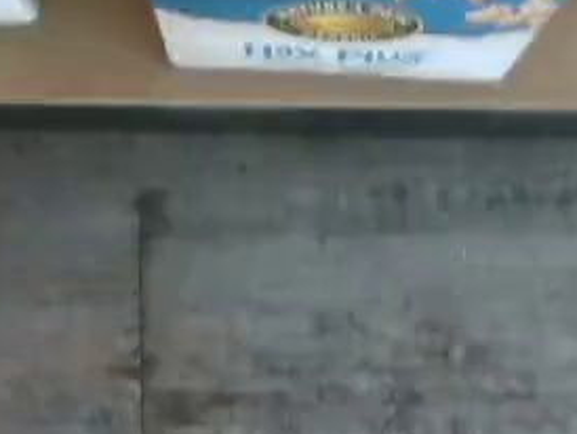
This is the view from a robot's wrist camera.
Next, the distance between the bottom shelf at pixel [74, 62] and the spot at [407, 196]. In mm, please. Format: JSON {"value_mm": 162}
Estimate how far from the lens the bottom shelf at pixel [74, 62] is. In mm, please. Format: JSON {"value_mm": 482}
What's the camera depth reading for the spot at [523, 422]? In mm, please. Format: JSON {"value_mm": 549}
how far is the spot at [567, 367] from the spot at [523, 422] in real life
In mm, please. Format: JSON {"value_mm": 30}
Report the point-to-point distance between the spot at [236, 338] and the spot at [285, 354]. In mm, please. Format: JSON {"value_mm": 22}
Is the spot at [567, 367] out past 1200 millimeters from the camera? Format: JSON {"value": false}
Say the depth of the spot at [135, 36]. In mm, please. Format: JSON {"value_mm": 482}
